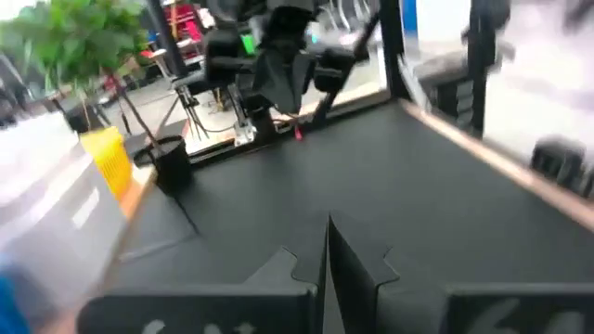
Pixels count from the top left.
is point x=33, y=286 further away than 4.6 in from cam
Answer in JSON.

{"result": true}

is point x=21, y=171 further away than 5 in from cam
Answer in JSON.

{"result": true}

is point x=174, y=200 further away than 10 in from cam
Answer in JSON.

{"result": true}

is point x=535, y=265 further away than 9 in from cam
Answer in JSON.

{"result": true}

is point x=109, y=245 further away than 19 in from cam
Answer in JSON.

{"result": false}

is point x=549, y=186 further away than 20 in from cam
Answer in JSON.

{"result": false}

